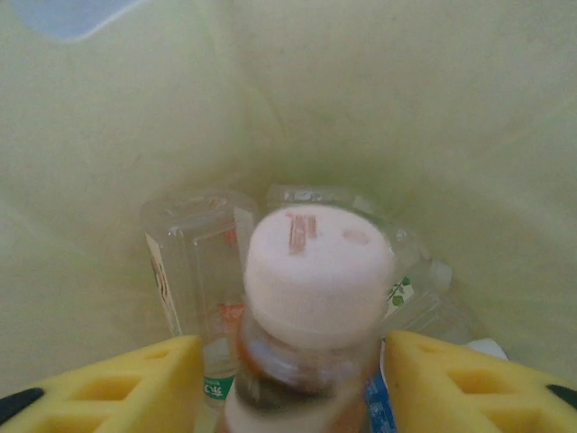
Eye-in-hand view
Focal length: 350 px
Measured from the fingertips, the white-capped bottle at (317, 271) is 2.9 cm away.
